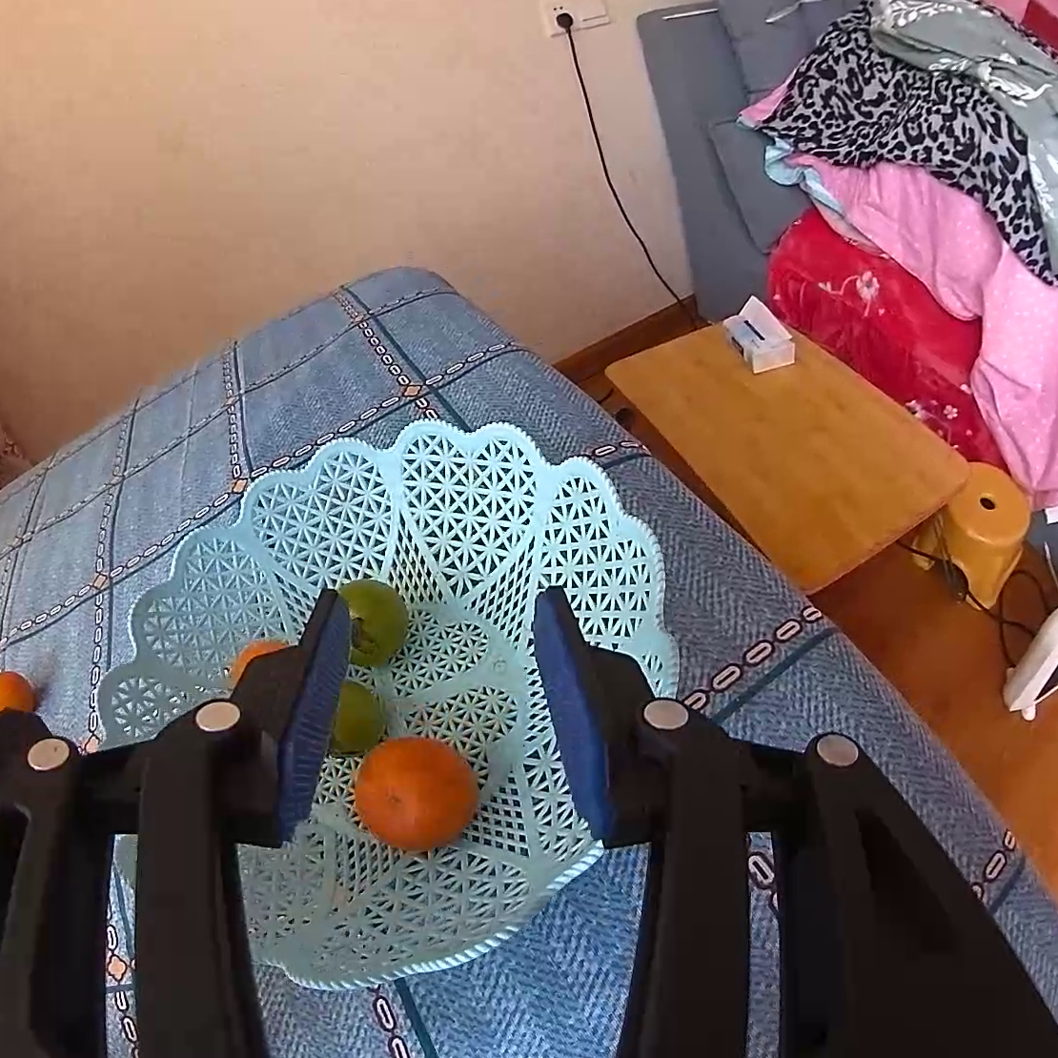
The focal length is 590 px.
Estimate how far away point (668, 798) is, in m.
0.062
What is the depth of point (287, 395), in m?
0.412
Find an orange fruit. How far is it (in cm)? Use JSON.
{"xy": [412, 791], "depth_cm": 15.3}
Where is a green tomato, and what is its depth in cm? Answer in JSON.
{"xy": [380, 619], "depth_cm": 21.0}
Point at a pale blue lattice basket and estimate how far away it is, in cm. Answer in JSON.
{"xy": [471, 524], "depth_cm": 23.9}
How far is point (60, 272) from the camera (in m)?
0.958
